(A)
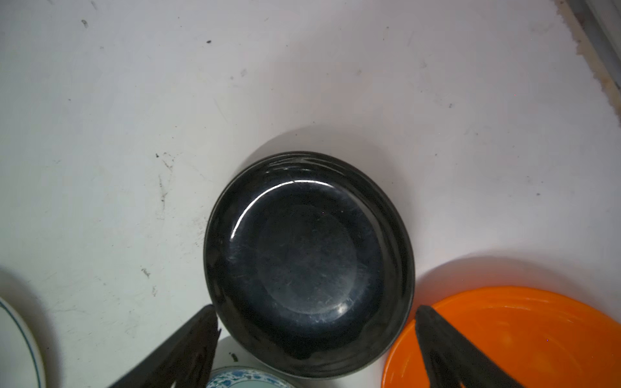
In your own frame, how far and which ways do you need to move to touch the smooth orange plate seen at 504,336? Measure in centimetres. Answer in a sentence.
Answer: My fingers reach the smooth orange plate seen at 504,336 once I move 12.0cm right, 4.9cm down and 2.3cm forward.
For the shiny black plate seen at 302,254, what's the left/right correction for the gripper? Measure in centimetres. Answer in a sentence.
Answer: Relative to the jaws, the side-to-side position of the shiny black plate seen at 302,254 is 0.9cm left.
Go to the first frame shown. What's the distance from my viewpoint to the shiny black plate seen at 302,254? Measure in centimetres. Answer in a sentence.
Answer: The picture puts the shiny black plate seen at 302,254 at a depth of 16.7cm.
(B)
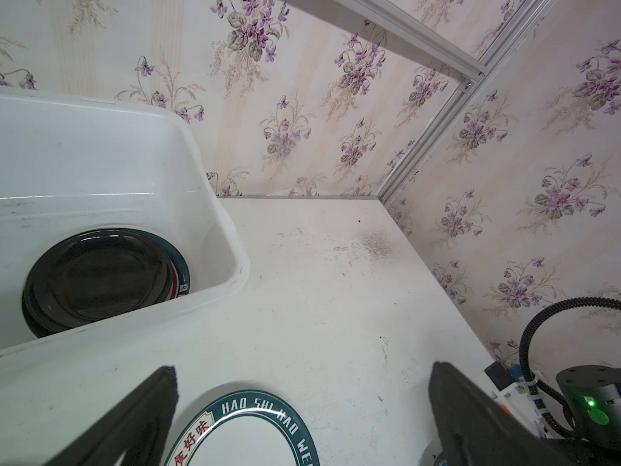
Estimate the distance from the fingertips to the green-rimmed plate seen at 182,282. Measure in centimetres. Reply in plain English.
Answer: Straight-line range from the fingertips to the green-rimmed plate seen at 182,282: 34.1cm.
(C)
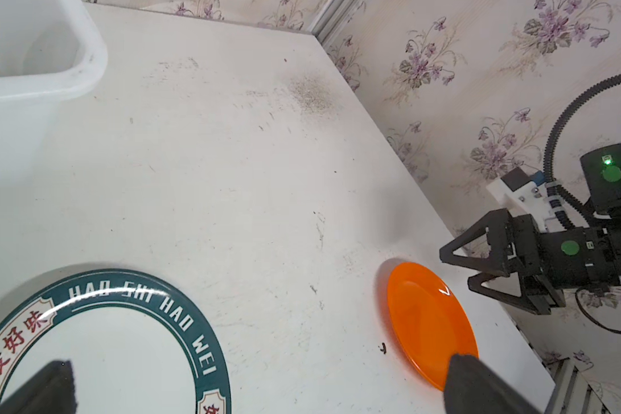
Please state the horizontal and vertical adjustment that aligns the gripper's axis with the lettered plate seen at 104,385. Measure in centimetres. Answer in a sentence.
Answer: To point right at the lettered plate seen at 104,385, I need to shift 11.4cm left and 17.1cm down.
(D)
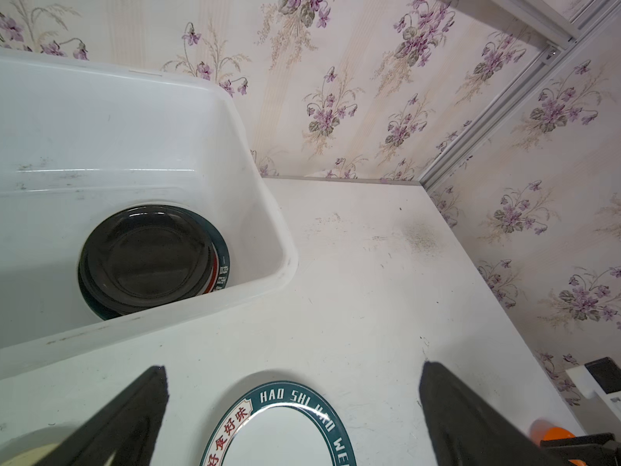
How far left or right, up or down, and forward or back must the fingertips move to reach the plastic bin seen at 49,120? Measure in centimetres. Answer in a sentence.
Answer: In the tool frame, the plastic bin seen at 49,120 is offset from the fingertips by 30.8cm left, 5.5cm up and 28.5cm forward.
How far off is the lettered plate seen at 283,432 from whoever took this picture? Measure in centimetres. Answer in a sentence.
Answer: The camera is separated from the lettered plate seen at 283,432 by 30.5cm.
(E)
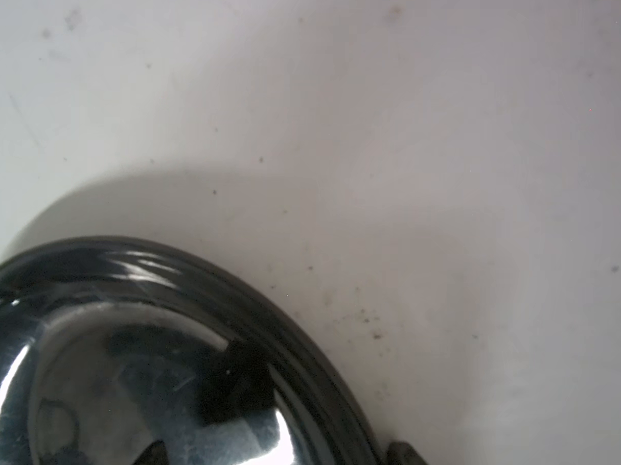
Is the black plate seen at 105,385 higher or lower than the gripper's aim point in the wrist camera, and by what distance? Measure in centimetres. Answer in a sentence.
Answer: To line the gripper up with the black plate seen at 105,385 in its own frame, it must move 1.0cm up.
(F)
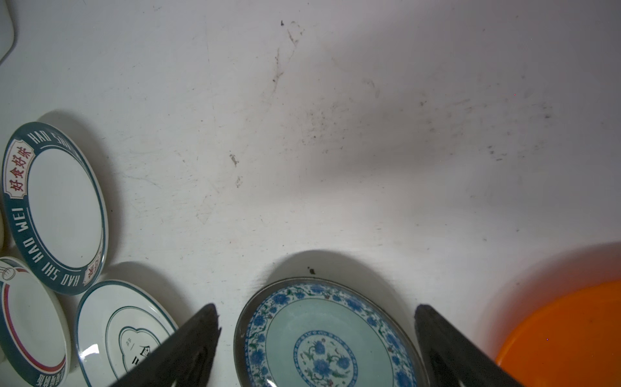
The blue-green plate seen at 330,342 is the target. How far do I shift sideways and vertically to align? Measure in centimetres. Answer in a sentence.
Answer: The lateral and vertical move bringing the gripper in line with the blue-green plate seen at 330,342 is 1.4cm right and 9.1cm down.
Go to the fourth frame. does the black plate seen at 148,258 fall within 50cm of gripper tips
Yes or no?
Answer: Yes.
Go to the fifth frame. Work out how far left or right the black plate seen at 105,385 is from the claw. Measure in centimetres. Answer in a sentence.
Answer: For the fingers to line up with the black plate seen at 105,385, the hand should shift 5.1cm left.
